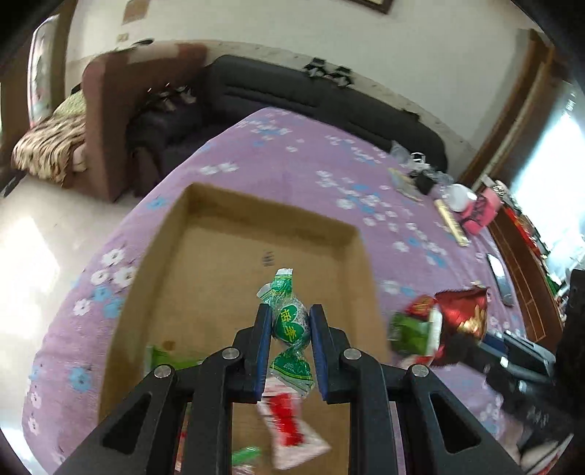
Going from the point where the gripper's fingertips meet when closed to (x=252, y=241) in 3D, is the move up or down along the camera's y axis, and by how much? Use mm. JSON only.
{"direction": "up", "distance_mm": 46}

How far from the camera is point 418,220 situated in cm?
41.1

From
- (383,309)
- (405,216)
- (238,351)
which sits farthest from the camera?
(405,216)

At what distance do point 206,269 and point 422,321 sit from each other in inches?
9.63

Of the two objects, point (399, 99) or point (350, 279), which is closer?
point (350, 279)

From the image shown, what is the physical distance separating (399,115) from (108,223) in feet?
6.429

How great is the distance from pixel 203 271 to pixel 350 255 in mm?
166

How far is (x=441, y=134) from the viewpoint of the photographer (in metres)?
1.311

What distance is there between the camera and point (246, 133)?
0.404 meters

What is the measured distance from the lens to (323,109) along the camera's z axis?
1.191 meters

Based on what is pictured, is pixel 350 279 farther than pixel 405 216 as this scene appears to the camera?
No

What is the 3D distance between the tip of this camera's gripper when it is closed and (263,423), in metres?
0.096

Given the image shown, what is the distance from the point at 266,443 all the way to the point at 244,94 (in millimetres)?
1568

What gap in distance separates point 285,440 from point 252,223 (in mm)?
216

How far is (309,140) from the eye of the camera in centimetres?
48.4

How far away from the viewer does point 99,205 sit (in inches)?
39.32

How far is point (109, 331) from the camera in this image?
0.424ft

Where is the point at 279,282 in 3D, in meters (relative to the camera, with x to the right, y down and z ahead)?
(-0.006, 0.018, 0.130)

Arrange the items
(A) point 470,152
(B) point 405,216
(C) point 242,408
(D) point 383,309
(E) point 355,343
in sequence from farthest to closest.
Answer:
(A) point 470,152 → (B) point 405,216 → (D) point 383,309 → (E) point 355,343 → (C) point 242,408

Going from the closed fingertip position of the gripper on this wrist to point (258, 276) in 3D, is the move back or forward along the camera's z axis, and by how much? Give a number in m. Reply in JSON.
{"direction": "forward", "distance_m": 0.084}

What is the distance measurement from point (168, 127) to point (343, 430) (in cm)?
125.0

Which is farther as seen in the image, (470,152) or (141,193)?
(470,152)

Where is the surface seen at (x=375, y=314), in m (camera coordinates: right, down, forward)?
(0.081, 0.059, 0.195)

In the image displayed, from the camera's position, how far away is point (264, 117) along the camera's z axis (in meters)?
0.500

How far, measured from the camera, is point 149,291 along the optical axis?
15.8cm

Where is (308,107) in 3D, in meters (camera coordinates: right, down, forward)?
(0.117, -0.905, 1.195)

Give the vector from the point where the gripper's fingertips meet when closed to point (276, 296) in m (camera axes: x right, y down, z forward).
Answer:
(-0.007, -0.009, -0.004)
